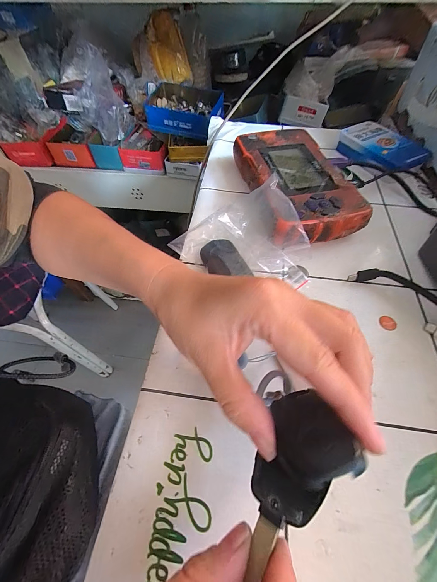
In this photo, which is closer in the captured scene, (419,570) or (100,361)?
(419,570)

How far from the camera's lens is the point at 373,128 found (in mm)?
347

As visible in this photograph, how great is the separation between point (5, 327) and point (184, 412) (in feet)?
1.984

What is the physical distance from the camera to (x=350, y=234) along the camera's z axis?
26.4 centimetres

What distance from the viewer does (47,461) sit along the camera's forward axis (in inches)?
8.32

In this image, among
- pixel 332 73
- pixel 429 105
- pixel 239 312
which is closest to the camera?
pixel 239 312

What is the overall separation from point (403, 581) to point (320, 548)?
0.139 ft

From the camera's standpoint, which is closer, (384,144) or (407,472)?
(407,472)

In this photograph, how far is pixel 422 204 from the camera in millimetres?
295

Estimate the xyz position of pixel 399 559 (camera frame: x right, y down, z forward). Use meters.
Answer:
(0.097, 0.144, 0.133)

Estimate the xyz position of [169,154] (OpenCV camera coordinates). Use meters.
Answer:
(-0.104, -0.295, 0.533)

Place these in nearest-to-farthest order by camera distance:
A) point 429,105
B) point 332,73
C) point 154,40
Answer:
point 429,105 < point 332,73 < point 154,40

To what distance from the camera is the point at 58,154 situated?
57.6 cm

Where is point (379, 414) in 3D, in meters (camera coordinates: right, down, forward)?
(0.112, 0.086, 0.173)

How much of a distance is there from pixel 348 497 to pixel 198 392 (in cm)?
10.9

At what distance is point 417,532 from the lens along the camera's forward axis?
139mm

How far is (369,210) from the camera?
237mm

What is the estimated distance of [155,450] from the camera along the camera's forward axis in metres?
0.160

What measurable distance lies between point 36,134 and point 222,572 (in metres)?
0.803

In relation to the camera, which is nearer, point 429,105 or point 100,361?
point 429,105

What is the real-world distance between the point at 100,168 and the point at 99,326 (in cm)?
63.1

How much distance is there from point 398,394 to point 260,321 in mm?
145

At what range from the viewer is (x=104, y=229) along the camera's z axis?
205 millimetres
